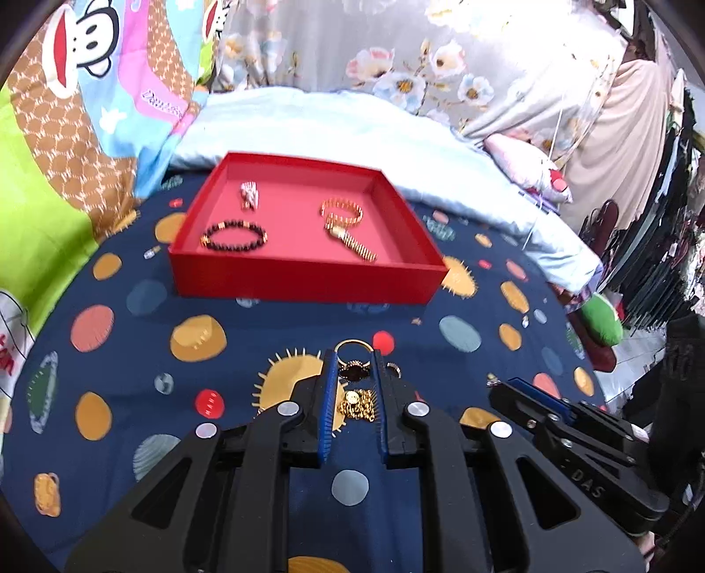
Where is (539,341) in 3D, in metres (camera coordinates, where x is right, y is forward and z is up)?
(0.239, 0.283, -0.071)

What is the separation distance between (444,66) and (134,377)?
130.0 cm

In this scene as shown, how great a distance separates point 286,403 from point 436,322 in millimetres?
201

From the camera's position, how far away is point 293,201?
35.1 cm

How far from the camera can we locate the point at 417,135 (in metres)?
0.87

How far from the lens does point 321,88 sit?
916 millimetres

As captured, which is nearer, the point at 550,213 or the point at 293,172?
the point at 293,172

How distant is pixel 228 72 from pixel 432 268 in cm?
116.2

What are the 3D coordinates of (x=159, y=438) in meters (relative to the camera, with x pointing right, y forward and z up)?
(-0.122, 0.118, -0.096)

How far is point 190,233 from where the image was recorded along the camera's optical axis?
0.21 metres

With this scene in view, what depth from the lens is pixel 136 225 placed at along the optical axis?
244 millimetres

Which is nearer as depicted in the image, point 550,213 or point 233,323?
point 233,323

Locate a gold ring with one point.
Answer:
(351, 346)

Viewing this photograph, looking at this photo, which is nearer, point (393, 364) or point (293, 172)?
point (393, 364)

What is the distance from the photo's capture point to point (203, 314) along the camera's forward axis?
19.5cm

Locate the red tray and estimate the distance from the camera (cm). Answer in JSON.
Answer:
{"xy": [304, 278], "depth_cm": 21.1}

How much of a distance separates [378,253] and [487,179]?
2.089 ft

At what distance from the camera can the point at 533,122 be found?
0.88m

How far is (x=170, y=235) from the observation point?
0.809ft
